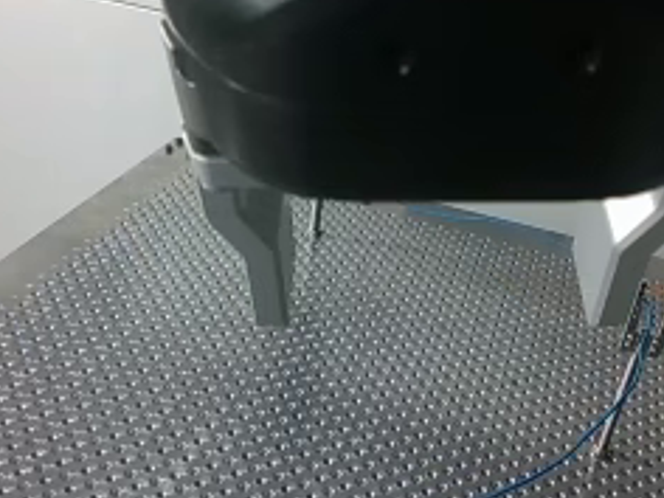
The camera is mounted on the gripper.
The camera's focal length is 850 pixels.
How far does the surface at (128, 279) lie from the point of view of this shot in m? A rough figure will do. 0.9
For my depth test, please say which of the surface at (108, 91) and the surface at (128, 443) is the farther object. surface at (108, 91)
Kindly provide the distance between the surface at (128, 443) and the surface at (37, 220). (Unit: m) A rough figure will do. 1.4
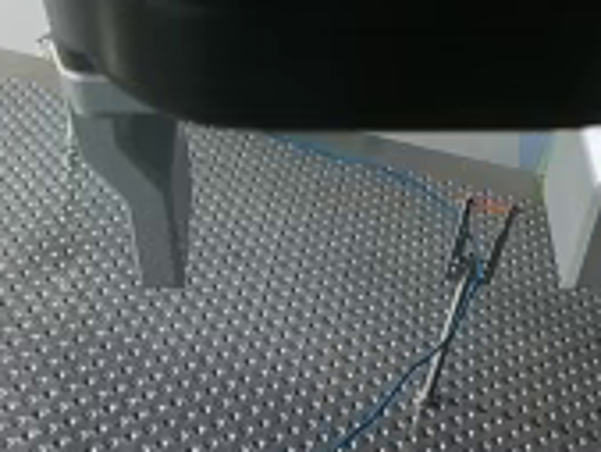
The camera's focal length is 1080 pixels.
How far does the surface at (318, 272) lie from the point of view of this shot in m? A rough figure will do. 0.9
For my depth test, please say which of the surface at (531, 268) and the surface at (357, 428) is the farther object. surface at (531, 268)
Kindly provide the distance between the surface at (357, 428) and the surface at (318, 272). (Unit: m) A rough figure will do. 0.2
